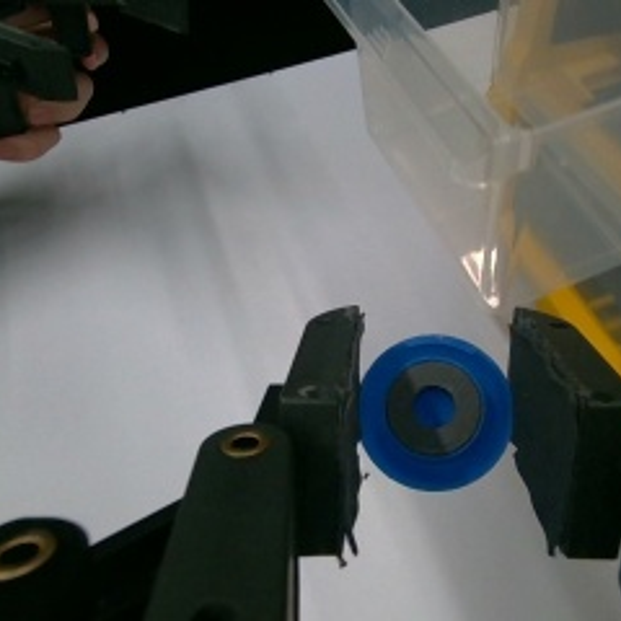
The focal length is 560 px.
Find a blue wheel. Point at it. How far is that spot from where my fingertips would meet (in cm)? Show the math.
Where the fingertips would meet: pixel (424, 343), depth ≈ 11.2 cm
Blue wheel: pixel (435, 412), depth ≈ 8.9 cm
Forward = object depth - fingertip depth = 8.9 - 11.2 = -2.3 cm
Right of the fingertips ≈ 0.0 cm
Down from the fingertips ≈ 1.0 cm
Distance = √(forward² + right² + down²) = √((-2.3)² + 0.0² + 1.0²) = 2.5 cm
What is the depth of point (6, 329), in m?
0.341
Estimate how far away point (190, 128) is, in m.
0.445
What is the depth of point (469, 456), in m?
0.087
